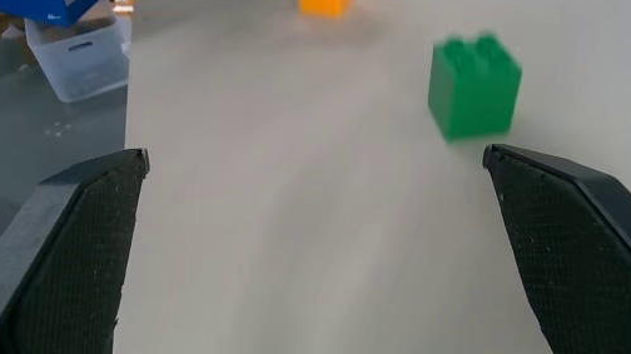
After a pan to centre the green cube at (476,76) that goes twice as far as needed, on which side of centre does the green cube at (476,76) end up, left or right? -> left
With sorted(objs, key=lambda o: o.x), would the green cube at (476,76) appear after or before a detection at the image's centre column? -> after
